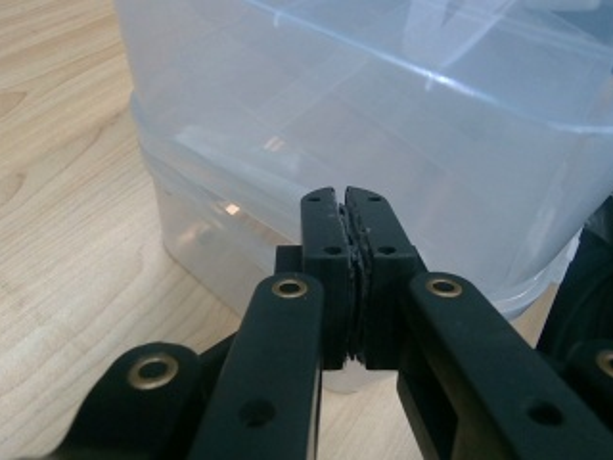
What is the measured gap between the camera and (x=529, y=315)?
1.039 feet

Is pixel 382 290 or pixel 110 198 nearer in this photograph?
pixel 382 290

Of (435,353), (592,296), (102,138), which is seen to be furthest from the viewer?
(592,296)

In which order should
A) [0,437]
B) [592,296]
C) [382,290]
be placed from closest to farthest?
1. [382,290]
2. [0,437]
3. [592,296]

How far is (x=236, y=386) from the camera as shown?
0.055 m

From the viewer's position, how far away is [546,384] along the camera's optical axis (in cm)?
5.3

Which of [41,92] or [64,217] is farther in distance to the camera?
[41,92]

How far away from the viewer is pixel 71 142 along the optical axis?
0.990ft

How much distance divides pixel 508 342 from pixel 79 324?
24.6 centimetres

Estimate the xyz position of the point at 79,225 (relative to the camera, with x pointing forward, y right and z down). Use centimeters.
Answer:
(27.2, -14.8, -0.3)

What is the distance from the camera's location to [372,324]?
87 mm

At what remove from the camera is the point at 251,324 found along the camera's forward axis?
0.068 meters

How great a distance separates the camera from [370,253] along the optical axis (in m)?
0.088

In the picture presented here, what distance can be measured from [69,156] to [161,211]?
10.4 centimetres

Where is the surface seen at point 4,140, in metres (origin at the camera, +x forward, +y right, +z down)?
(0.290, -0.211, -0.062)

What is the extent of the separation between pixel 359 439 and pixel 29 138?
0.986 ft

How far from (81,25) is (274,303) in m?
0.396

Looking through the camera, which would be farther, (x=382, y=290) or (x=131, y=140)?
(x=131, y=140)

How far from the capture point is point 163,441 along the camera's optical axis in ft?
0.160

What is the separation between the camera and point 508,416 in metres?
0.049

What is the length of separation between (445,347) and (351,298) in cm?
3.0

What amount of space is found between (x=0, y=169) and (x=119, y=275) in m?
0.113

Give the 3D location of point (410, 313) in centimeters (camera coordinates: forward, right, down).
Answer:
(7.5, 1.9, 1.5)
